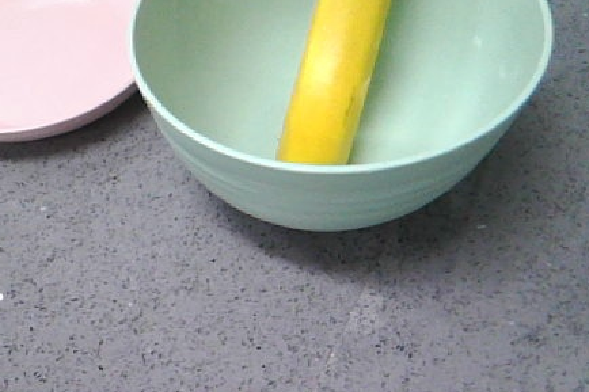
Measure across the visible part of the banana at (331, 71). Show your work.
Physical size ~ 3.9 cm
Edges: (300, 63), (369, 82)
Size in pixels = sqrt((369 - 300)**2 + (82 - 63)**2) = 72 px
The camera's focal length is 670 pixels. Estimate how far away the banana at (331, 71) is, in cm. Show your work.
Distance = focal length * physical size / size in pixels = 670 * 3.9 / 72 = 36.3 cm
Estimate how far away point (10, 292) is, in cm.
36.7
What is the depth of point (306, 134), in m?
0.349
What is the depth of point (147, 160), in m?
0.411
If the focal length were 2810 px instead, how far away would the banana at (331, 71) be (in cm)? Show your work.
Distance = focal length * physical size / size in pixels = 2810 * 3.9 / 72 = 152.2 cm
